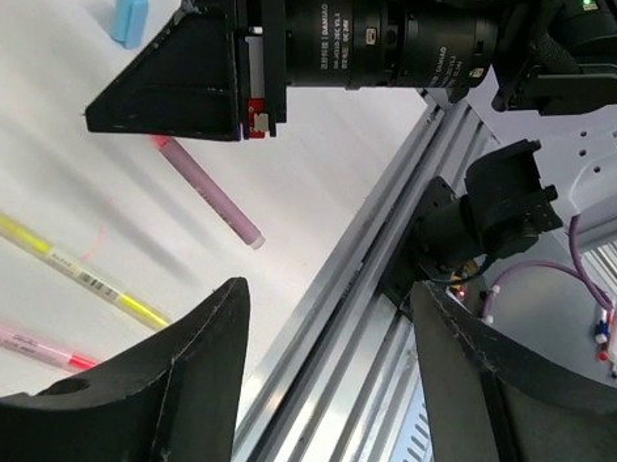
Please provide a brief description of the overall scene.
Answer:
The photo shows a white work surface on which pink and yellow pen-like sticks and a small light-blue object are lying. A robot arm with a cylindrical motor extends in from the upper right, and the camera's own gripper fingers appear along the bottom edge. Metal rails run along the side of the surface, with further mechanical parts and purple cables beyond them.
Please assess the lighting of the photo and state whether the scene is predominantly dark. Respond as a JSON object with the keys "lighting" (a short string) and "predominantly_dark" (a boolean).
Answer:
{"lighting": "bright", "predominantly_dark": false}
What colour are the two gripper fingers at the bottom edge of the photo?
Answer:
The two gripper fingers are black.
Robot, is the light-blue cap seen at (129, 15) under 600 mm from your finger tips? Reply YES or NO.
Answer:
YES
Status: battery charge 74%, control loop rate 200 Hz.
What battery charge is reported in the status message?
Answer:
The reported battery charge is 74%.
